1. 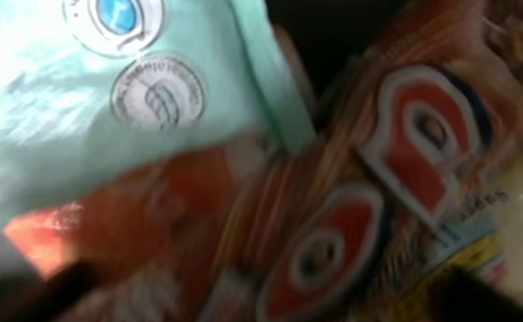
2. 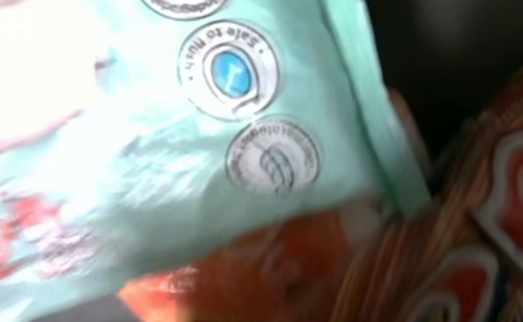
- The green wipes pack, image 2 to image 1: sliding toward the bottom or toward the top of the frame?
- toward the top
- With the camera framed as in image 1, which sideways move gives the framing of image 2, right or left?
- left
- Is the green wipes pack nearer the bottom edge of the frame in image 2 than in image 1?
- yes
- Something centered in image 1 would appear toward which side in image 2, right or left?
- right
